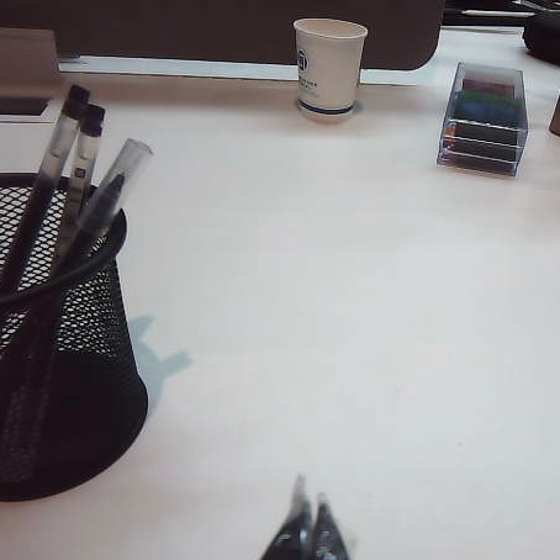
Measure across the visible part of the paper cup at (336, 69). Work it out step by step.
Real span: about 6.0 cm
Edge pixels: (299, 69), (359, 69)
Span in the image = 359 - 299 = 60 px
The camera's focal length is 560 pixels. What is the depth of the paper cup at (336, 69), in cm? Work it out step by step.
Distance from the camera = focal length * real span / span in the image = 560 * 6.0 / 60 = 56.0 cm
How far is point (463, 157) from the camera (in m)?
0.518
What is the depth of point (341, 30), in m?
0.569
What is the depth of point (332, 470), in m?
0.244
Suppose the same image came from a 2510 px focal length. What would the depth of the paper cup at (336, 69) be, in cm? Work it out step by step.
Distance from the camera = focal length * real span / span in the image = 2510 * 6.0 / 60 = 251.0 cm
